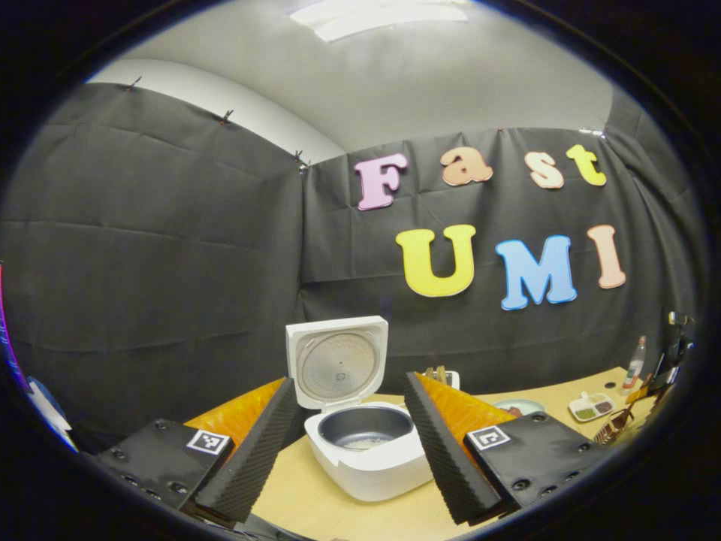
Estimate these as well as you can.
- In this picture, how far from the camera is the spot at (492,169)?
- approx. 37.3 inches
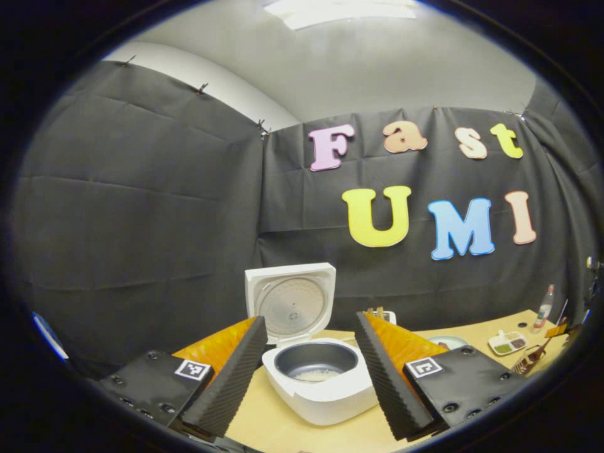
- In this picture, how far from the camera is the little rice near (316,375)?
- approx. 19.2 inches
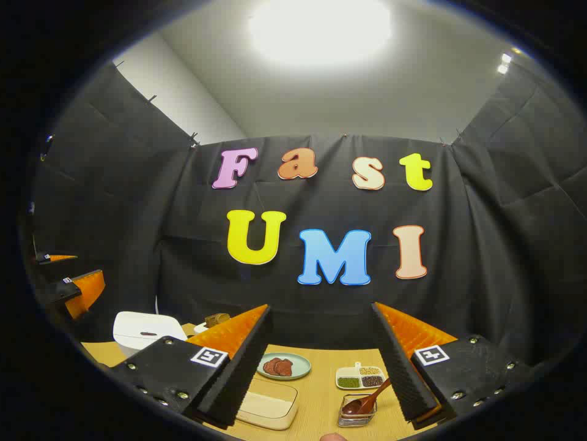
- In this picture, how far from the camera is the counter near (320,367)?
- approx. 21.0 inches
